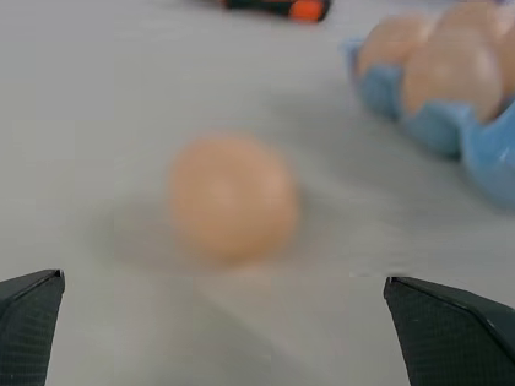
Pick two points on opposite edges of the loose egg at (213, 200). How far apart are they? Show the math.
Physical size ≈ 4.3 cm
Opposite edges: (168, 200), (298, 200)
Apparent size = 298 − 168 = 130 px
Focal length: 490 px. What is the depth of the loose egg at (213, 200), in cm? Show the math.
Distance = focal length × physical size / apparent size = 490 × 4.3 / 130 = 16.2 cm
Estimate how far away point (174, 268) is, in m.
0.17
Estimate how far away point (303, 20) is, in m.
0.42
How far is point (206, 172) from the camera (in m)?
0.15
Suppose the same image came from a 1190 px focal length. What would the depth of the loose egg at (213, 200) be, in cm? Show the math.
Distance = focal length × physical size / apparent size = 1190 × 4.3 / 130 = 39.4 cm
